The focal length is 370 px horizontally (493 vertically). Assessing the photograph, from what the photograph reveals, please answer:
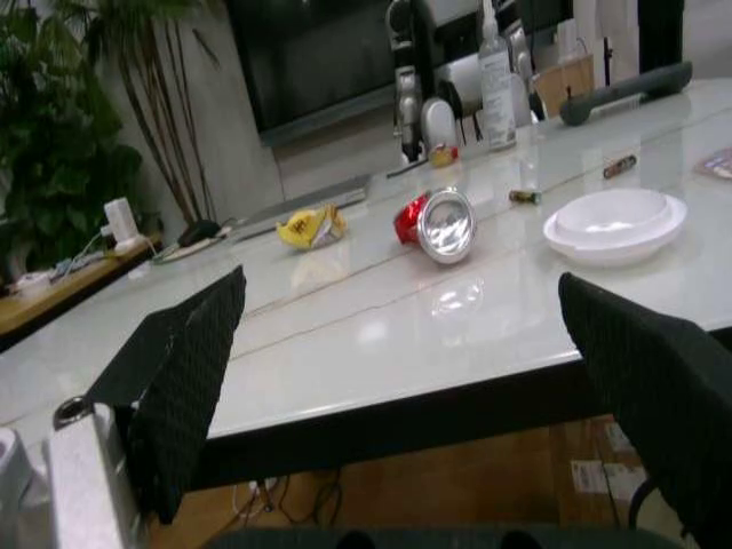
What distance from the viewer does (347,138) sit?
8.479 feet

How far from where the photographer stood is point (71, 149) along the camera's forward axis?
2.283m

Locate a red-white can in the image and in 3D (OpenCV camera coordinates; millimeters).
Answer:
[440, 221], at (72, -39, 351)

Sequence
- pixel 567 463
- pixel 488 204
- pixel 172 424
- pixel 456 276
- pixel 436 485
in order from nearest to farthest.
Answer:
pixel 172 424
pixel 456 276
pixel 488 204
pixel 567 463
pixel 436 485

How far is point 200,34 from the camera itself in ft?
7.942

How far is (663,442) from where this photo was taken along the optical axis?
0.084 m

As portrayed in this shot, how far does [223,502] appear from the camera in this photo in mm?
1413

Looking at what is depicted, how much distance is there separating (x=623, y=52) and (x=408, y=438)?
222.6cm

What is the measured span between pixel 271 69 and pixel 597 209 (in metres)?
2.409

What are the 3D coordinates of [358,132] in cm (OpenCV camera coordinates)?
(-4.0, -74.9, 256.4)

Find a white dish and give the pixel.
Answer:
(614, 221)

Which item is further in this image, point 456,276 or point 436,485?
point 436,485

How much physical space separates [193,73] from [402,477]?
2429 mm

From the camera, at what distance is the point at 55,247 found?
226.2cm

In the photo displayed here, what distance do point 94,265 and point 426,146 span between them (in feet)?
4.298

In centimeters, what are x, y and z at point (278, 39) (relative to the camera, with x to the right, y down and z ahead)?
(-54.2, -112.2, 232.8)

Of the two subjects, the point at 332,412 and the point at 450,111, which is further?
the point at 450,111

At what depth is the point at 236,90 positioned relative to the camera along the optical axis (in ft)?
8.428

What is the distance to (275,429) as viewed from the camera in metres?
0.252

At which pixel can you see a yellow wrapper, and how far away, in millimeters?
[308, 227], 555 millimeters
